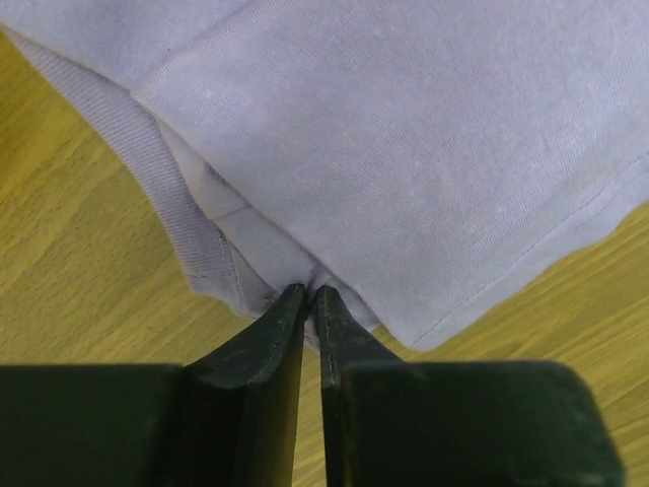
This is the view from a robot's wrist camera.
**Tell me the distance from the viewpoint to the spot at pixel x=553, y=265. Measure in mm. Answer in a sentence.**
Looking through the camera, the spot at pixel x=553, y=265 is about 149 millimetres away.

**Give me the direct distance from the spot at pixel x=286, y=93 to the spot at pixel x=242, y=252. Measure in mm. Answer in a sentence.**
Taking depth into account, the spot at pixel x=286, y=93 and the spot at pixel x=242, y=252 are 59 millimetres apart.

**What's the depth of the spot at pixel x=242, y=252 in this frame in mm? Answer in a sentence.**
The picture puts the spot at pixel x=242, y=252 at a depth of 148 millimetres.

